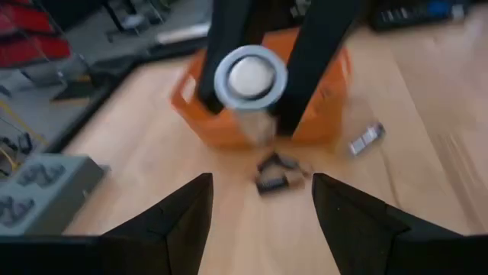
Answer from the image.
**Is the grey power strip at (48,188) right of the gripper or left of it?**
left

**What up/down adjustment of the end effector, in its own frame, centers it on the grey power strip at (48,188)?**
101 millimeters down

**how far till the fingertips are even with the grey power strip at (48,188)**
162 millimeters

